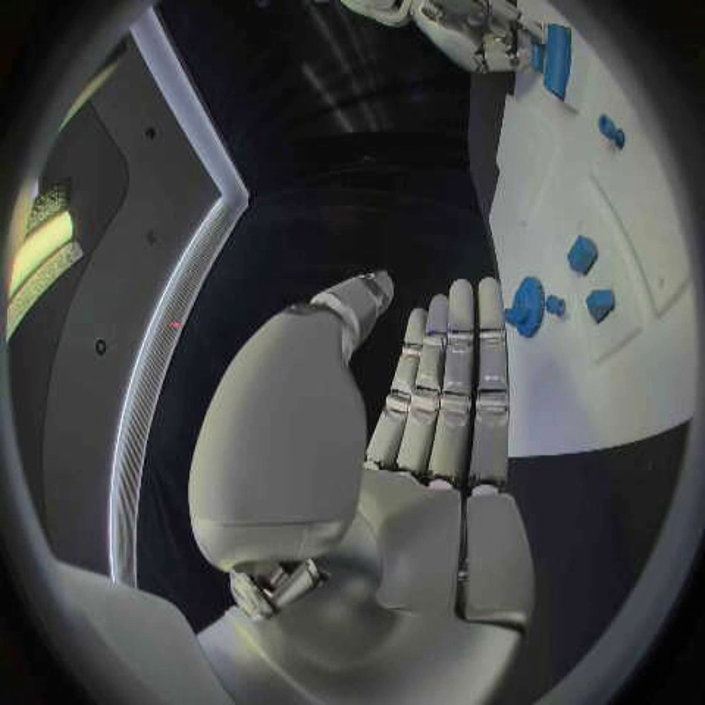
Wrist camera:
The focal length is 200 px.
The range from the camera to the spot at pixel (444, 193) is 84 centimetres.
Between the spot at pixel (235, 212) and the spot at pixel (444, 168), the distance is 153 centimetres.
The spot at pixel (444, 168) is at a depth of 89 centimetres.
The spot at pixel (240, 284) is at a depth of 102 centimetres.
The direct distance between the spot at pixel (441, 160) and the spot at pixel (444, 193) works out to 22 centimetres.
